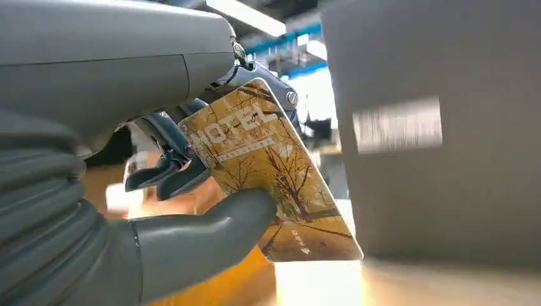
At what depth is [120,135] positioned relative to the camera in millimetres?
767

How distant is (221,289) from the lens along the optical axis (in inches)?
8.95
